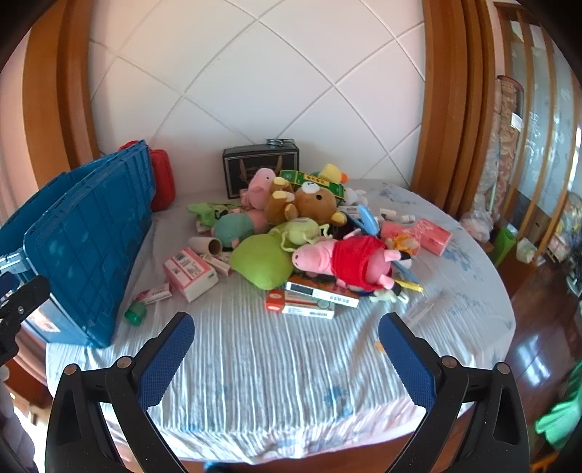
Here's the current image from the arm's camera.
What's the range from the camera to pixel (296, 161)? 781 mm
Would pixel (346, 132) be farther from the viewpoint than the round table at (291, 381)? (Y/N) Y
How far away does pixel (353, 120) sit from the point where this was shot? 824 mm
Camera-wise, pixel (122, 317) or pixel (304, 389), which is closer? pixel (304, 389)
